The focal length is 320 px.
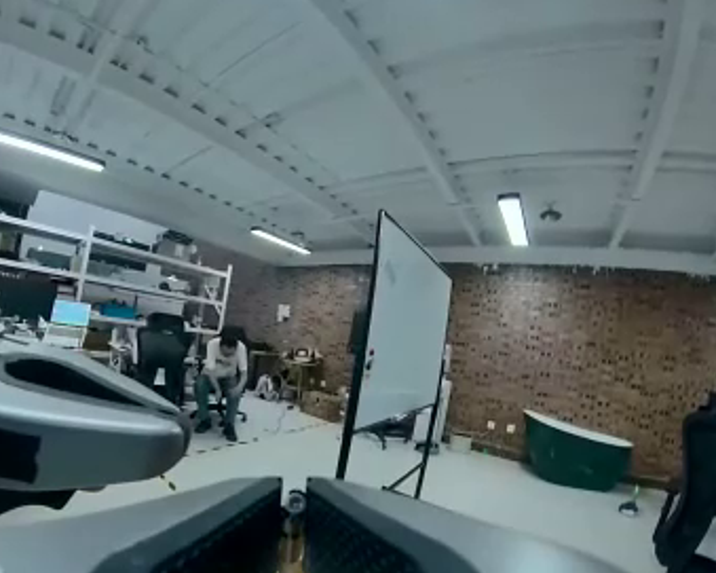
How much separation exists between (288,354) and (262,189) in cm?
269.9

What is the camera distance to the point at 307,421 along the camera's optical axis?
3997mm

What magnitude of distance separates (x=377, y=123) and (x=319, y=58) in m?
0.778

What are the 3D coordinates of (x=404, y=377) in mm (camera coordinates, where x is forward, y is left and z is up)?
(1591, -243, -456)

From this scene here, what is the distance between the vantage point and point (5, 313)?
1725mm

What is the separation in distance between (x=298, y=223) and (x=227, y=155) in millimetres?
1916

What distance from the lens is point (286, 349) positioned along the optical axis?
17.143ft

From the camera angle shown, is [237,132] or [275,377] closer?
[237,132]

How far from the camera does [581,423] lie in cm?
328.3

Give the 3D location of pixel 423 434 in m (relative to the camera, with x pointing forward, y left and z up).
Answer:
(3.807, -0.871, -1.841)

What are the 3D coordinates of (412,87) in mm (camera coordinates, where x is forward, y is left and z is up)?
(2091, -411, 1373)

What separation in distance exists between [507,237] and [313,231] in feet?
9.407

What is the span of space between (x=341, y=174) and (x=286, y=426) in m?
3.042

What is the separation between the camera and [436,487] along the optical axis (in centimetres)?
254.6

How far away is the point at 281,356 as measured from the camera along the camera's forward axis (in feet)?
16.699

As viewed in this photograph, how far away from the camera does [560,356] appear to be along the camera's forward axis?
3.616 meters

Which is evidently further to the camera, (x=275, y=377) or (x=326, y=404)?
(x=275, y=377)

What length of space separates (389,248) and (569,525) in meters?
2.587

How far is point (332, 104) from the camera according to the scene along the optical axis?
7.654 ft

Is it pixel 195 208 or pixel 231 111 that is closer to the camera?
pixel 231 111

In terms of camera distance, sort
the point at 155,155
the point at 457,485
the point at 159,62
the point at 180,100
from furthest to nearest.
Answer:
1. the point at 155,155
2. the point at 457,485
3. the point at 180,100
4. the point at 159,62

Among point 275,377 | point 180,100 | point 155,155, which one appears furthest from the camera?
point 275,377

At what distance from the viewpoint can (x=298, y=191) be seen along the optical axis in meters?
3.445
